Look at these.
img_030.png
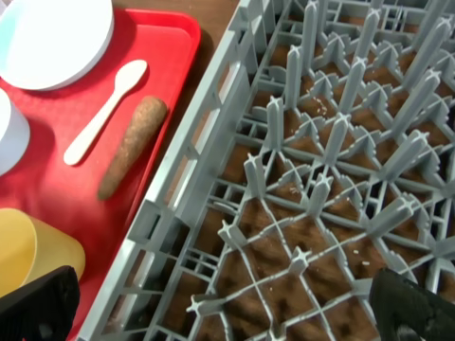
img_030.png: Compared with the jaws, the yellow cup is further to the left in the image.
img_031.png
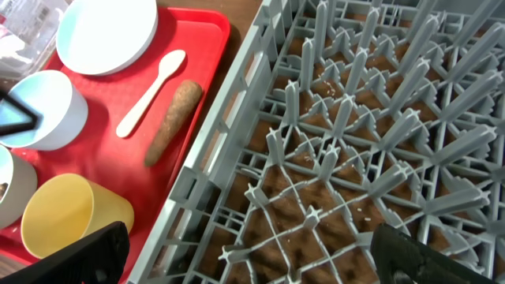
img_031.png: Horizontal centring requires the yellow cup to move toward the right.
